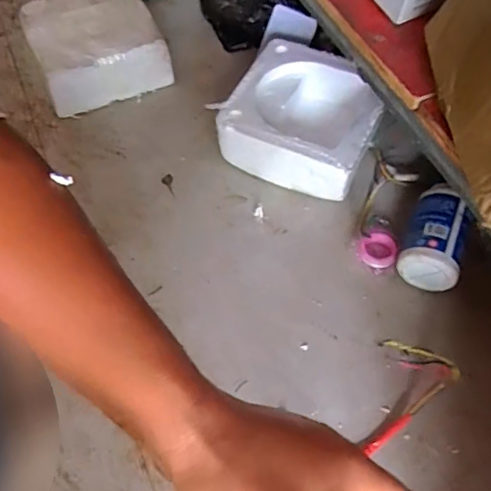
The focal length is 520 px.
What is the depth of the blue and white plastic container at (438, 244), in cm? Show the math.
Endpoints: (452, 189), (418, 289)
Physical span: about 13.0 cm
Span in the image = sqrt((452 - 418)^2 + (289 - 189)^2) = 106 px
Distance = focal length * physical span / span in the image = 520 * 13.0 / 106 = 63.8 cm
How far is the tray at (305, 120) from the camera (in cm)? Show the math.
Endpoints: (206, 105), (358, 165)
Physical span: about 23.3 cm
Span in the image = sqrt((358 - 206)^2 + (165 - 105)^2) = 163 px
Distance = focal length * physical span / span in the image = 520 * 23.3 / 163 = 74.3 cm
